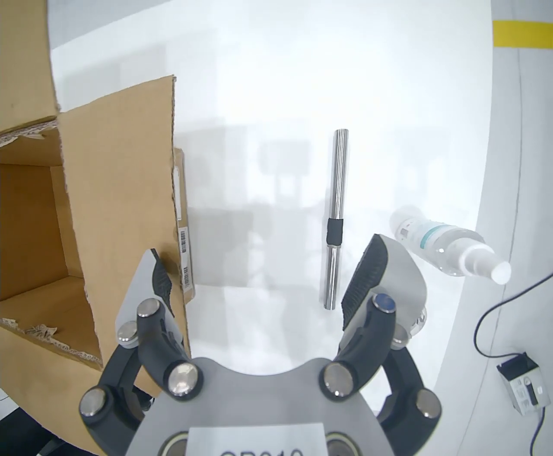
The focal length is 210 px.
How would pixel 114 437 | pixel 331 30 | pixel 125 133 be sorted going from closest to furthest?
pixel 114 437, pixel 125 133, pixel 331 30

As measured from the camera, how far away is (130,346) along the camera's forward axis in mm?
80

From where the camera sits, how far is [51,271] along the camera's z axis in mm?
391

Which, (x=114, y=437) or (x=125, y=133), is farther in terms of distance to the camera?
(x=125, y=133)

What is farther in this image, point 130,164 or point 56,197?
point 56,197

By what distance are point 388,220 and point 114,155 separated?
0.920 feet

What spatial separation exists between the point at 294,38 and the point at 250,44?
0.057 metres

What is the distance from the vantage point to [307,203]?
0.909ft

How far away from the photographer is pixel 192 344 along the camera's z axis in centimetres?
37.5

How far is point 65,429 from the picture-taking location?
0.237m

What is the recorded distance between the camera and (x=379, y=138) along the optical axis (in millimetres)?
240

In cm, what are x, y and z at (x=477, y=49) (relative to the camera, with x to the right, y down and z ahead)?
(23.1, -20.3, 19.4)

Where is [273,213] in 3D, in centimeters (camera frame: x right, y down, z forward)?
(0.7, -2.3, 29.2)

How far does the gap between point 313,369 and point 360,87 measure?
0.287 metres

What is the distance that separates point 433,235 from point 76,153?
0.971 feet

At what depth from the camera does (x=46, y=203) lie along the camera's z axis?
0.378 meters

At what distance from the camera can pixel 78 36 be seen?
1.043 ft

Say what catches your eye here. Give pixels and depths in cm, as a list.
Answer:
- metal rod (335, 215): 26.0 cm
- spray bottle (441, 247): 16.5 cm
